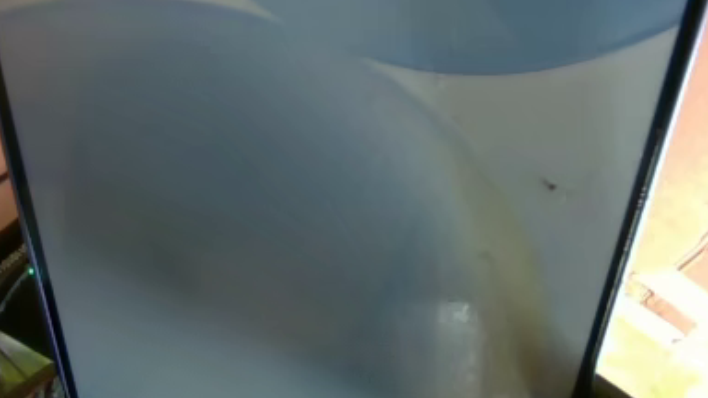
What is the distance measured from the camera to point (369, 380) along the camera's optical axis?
0.084 metres

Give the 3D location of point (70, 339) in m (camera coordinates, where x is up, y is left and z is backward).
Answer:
(-0.019, 0.039, -0.080)

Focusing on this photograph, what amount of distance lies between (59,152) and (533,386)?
68 mm

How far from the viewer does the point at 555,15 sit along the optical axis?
0.062 metres

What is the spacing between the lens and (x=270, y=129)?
6.7cm

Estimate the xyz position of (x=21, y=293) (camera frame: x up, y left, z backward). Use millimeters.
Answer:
(-67, 234, -412)

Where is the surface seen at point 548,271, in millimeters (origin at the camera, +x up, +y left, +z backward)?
(-9, -24, -75)

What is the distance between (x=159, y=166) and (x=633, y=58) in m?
0.053

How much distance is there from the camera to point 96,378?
0.273ft

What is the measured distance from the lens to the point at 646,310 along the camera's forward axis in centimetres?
100.3

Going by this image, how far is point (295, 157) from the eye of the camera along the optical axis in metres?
0.069

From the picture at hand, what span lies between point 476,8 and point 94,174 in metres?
0.047

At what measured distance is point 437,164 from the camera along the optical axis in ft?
0.227

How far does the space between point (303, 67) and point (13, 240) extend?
437 mm

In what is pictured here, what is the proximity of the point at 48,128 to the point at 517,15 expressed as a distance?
0.053 meters

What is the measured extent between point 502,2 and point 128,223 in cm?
5.0

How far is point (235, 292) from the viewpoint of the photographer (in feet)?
0.252

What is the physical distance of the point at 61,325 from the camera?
79mm
